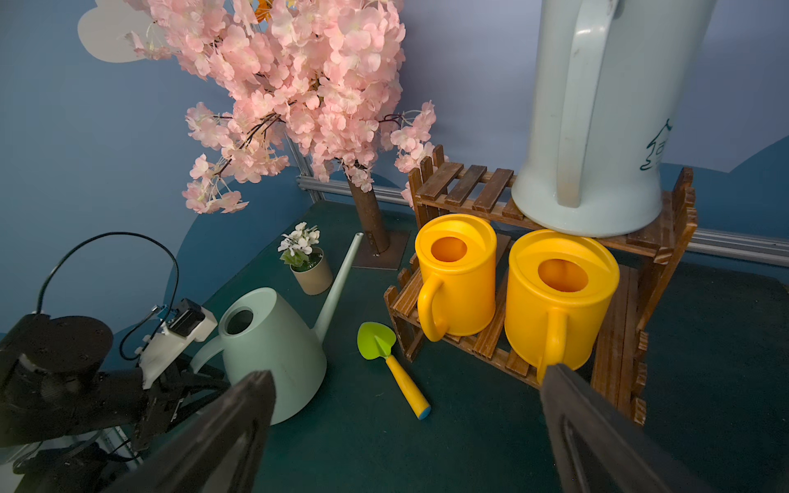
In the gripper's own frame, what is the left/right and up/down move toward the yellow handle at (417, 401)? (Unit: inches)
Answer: Right: 1.4 inches, then down: 12.9 inches.
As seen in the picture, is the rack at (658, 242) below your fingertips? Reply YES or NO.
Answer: NO.
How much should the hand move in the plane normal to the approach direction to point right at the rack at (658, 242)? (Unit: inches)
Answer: Right: 9.9 inches, then down: 1.4 inches.
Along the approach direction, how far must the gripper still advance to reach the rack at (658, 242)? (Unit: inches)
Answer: Approximately 6.8 inches.
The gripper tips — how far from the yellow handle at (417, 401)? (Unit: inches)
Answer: Approximately 15.6 inches.
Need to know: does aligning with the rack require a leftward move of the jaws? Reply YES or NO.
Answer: NO.
